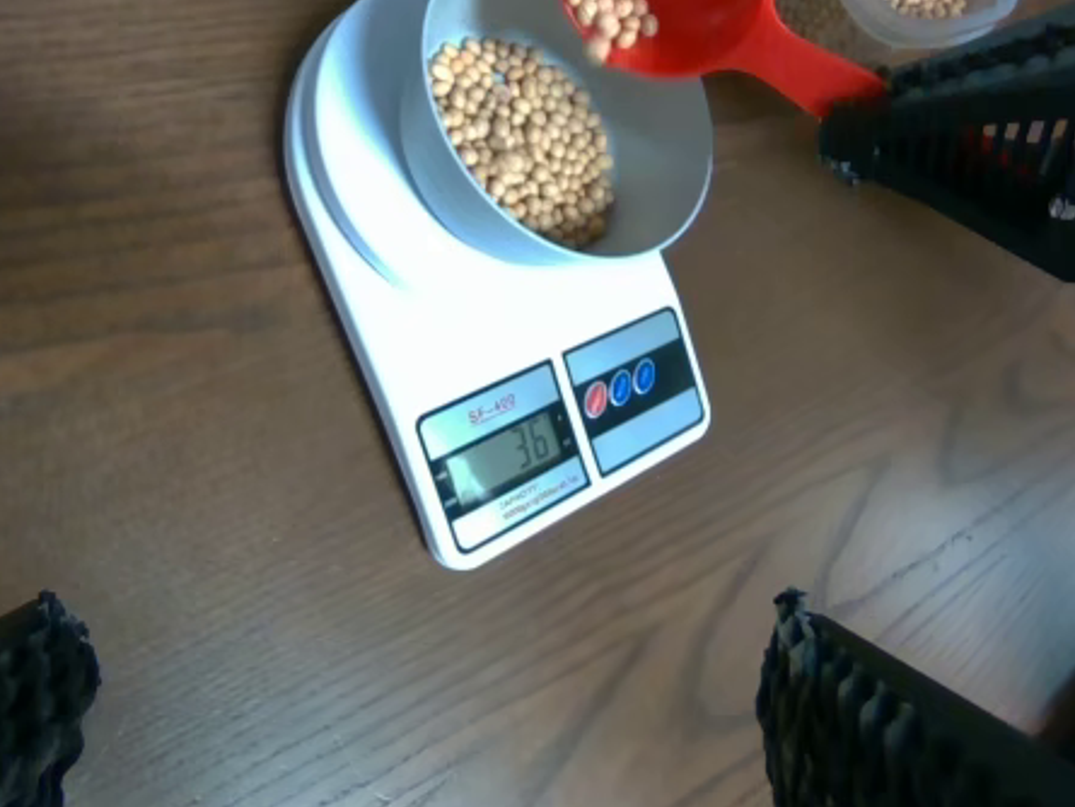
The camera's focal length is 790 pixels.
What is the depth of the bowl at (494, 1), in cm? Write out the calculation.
True span ≈ 12.1 cm
Edge pixels: (423, 25), (673, 241)
Span in the image = sqrt((673 - 423)^2 + (241 - 25)^2) = 330 px
Depth = focal length * true span / span in the image = 790 * 12.1 / 330 = 29.0 cm
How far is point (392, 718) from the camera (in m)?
0.290
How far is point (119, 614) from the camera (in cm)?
25.6
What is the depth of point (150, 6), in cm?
29.8
